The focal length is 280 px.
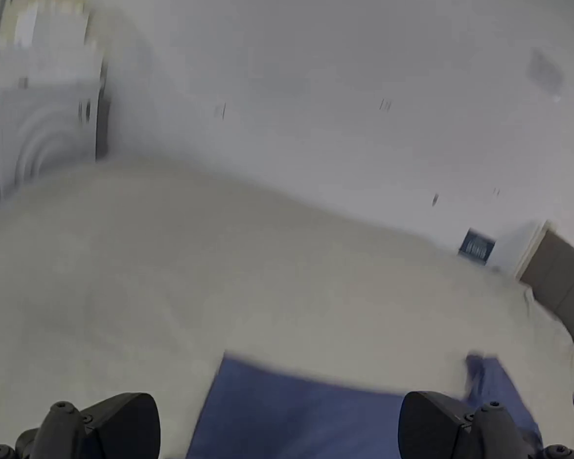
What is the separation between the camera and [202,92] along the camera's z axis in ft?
3.543

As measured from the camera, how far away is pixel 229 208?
0.826m

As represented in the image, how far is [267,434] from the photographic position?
10.70 inches

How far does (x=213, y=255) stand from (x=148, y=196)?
346 millimetres

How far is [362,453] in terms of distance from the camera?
0.266m

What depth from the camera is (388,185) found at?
1.108 metres

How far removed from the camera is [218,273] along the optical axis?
20.88 inches

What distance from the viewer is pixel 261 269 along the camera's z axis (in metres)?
0.579

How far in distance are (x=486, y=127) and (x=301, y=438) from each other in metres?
1.263

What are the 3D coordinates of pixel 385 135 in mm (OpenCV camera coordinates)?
(392, -383, 1036)

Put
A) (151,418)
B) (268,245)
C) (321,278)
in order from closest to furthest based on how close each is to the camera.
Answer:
(151,418) < (321,278) < (268,245)

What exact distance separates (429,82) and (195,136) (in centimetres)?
100.1

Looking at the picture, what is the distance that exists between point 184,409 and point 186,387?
3.3 centimetres

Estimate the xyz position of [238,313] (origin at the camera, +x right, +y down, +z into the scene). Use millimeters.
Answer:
(-82, 141, 448)

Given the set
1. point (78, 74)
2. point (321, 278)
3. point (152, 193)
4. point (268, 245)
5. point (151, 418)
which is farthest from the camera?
point (78, 74)

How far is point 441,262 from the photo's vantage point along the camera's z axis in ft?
3.034

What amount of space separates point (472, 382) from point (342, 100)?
3.333 feet

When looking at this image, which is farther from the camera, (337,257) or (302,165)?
(302,165)

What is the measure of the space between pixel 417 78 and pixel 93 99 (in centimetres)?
137.0

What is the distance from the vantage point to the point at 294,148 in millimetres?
1118

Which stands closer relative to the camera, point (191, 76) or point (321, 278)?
point (321, 278)

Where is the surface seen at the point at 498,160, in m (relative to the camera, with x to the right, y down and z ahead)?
(0.917, -0.333, 0.968)

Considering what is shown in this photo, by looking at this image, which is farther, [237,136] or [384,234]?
[237,136]
